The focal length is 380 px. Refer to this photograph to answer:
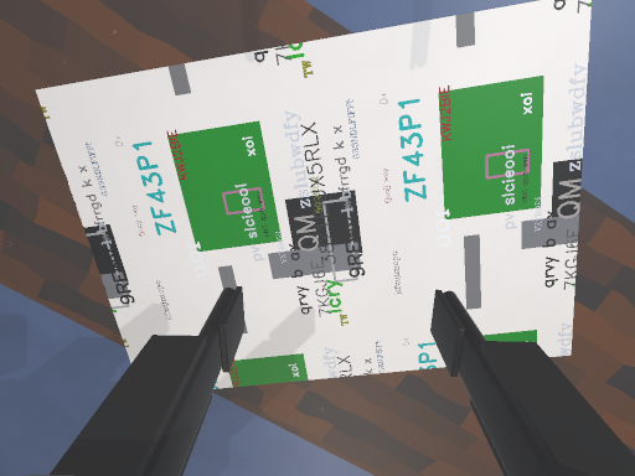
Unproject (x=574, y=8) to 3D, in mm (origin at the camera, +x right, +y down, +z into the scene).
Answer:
(128, -114, 188)

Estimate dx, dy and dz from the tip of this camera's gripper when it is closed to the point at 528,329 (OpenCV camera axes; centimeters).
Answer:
(12.8, 3.1, 9.7)

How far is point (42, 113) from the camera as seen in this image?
0.217m

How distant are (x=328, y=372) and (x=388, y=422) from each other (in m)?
0.060

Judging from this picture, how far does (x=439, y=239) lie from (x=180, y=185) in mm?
159

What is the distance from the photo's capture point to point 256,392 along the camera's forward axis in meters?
0.270

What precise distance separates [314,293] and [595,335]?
0.600 feet

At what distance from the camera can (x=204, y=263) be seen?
24.1 cm

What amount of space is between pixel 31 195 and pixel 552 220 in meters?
0.313

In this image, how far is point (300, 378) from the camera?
0.264m

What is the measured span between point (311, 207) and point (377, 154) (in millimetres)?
49

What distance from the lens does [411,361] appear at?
0.839 feet

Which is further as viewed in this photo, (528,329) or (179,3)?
(528,329)

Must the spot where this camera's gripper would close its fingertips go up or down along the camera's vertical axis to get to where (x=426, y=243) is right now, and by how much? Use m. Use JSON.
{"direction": "up", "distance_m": 0.024}

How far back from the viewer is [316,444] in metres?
0.282

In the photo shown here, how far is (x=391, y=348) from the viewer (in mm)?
253

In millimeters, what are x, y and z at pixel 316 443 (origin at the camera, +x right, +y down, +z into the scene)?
(0, 152, 281)

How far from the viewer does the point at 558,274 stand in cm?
23.2

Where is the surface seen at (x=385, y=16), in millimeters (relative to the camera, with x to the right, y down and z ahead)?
(35, -113, 194)

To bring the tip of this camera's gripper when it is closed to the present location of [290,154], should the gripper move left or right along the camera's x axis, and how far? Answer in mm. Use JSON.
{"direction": "left", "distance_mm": 23}

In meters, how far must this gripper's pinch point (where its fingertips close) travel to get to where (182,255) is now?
0.133

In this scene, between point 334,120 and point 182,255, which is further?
point 182,255

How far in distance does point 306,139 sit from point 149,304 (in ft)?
0.493

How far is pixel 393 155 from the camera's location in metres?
0.215
